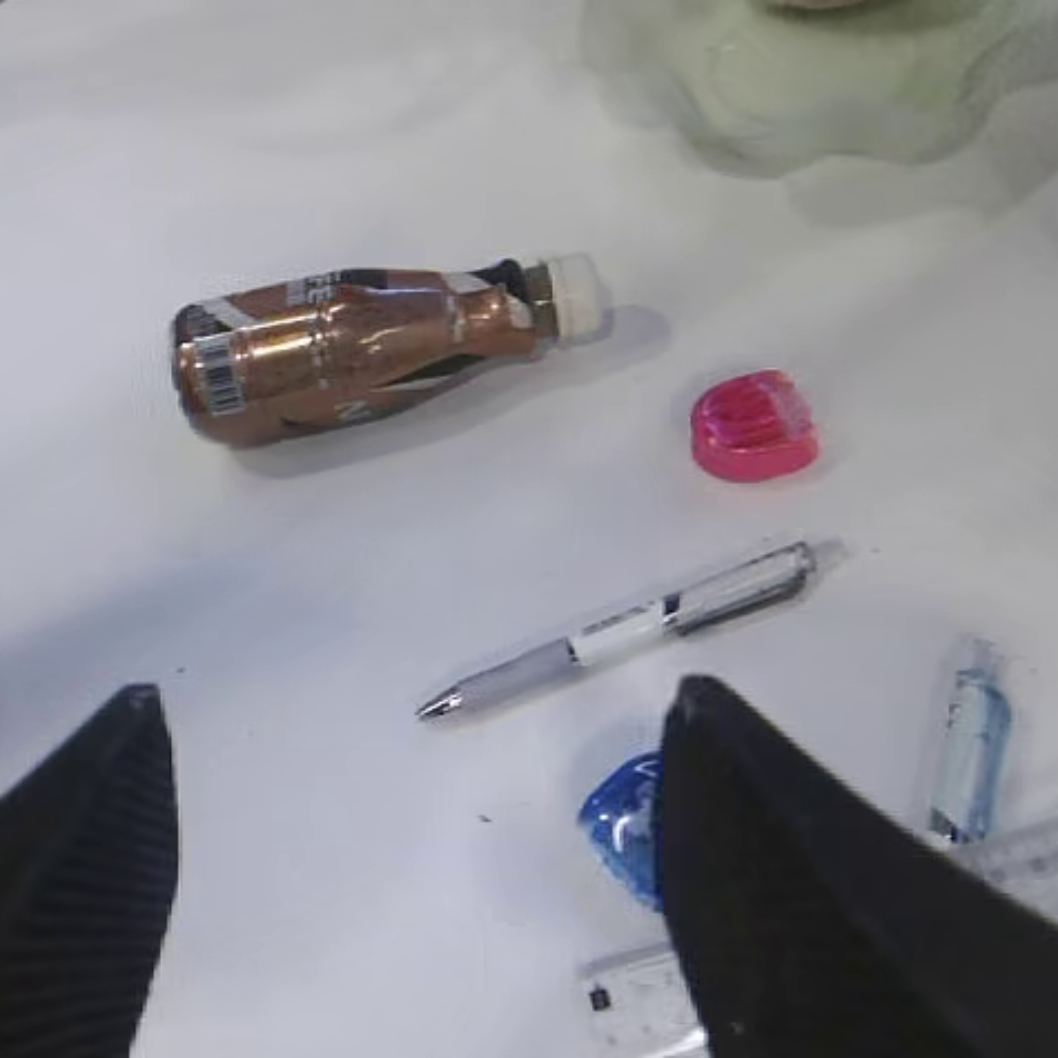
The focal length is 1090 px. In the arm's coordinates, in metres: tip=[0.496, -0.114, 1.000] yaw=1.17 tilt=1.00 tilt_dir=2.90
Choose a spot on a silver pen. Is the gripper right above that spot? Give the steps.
Silver pen: at (767, 580)
Where the gripper would land: (590, 981)
Gap right in the picture ≈ 0.069 m
Gap up in the picture ≈ 0.116 m
Picture right, in the arm's axes = (cos(yaw), sin(yaw)) = (cos(1.17), sin(1.17)) = (0.390, 0.921)
Picture up, in the arm's axes = (-sin(yaw), cos(yaw)) = (-0.921, 0.390)
Move = gap right * picture right + gap up * picture up = 0.069 * (0.390, 0.921) + 0.116 * (-0.921, 0.390) = (-0.080, 0.109) m
New position = tip + move = (0.496, -0.114) + (-0.080, 0.109) = (0.416, -0.005) m
Length of the move = sqrt((-0.080)^2 + 0.109^2) = 0.135 m
Lined up (within 0.02 m)? 0.135 >= 0.02, so no
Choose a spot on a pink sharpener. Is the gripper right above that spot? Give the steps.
Pink sharpener: at (753, 433)
Where the gripper would land: (590, 981)
Gap right in the picture ≈ 0.074 m
Gap up in the picture ≈ 0.171 m
Picture right, in the arm's axes = (cos(yaw), sin(yaw)) = (cos(1.17), sin(1.17)) = (0.390, 0.921)
Picture up, in the arm's axes = (-sin(yaw), cos(yaw)) = (-0.921, 0.390)
Move = gap right * picture right + gap up * picture up = 0.074 * (0.390, 0.921) + 0.171 * (-0.921, 0.390) = (-0.129, 0.135) m
New position = tip + move = (0.496, -0.114) + (-0.129, 0.135) = (0.367, 0.021) m
Length of the move = sqrt((-0.129)^2 + 0.135^2) = 0.187 m
Lined up (within 0.02 m)? 0.187 >= 0.02, so no
